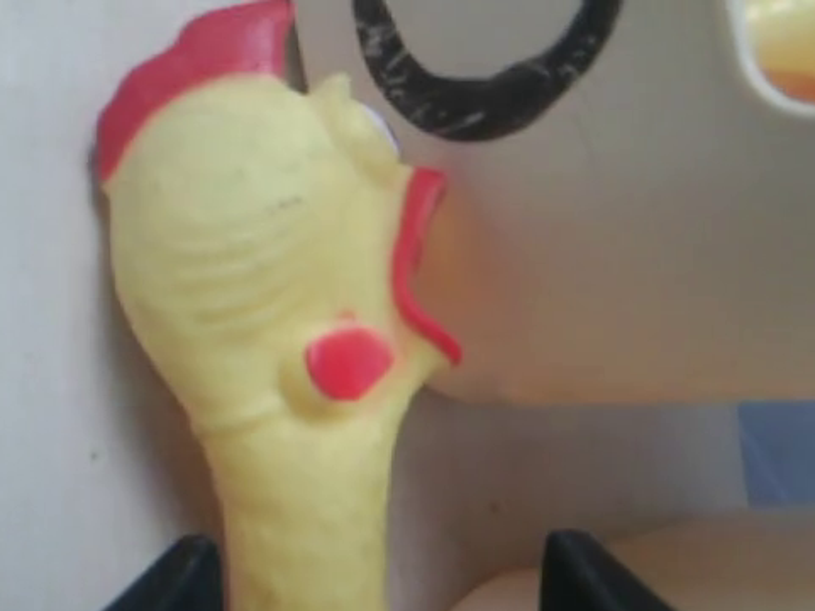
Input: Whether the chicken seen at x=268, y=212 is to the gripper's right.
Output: no
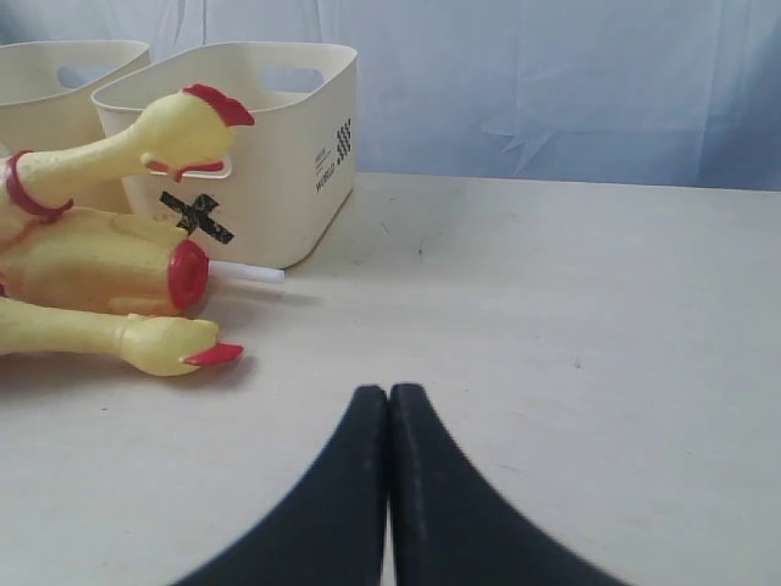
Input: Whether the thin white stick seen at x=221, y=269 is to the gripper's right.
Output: no
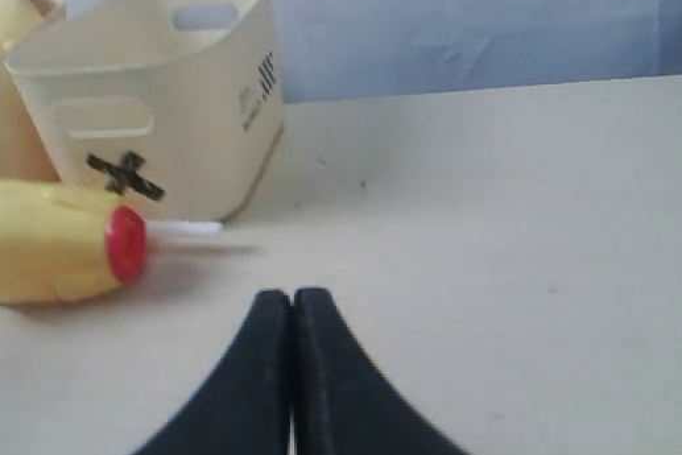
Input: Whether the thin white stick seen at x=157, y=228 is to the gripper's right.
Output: no
